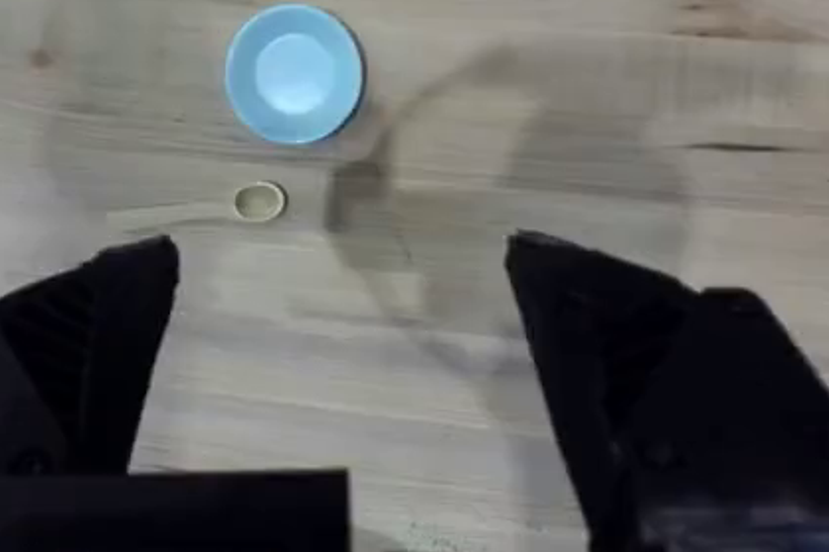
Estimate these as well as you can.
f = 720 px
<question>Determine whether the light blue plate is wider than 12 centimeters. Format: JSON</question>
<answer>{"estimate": false}</answer>
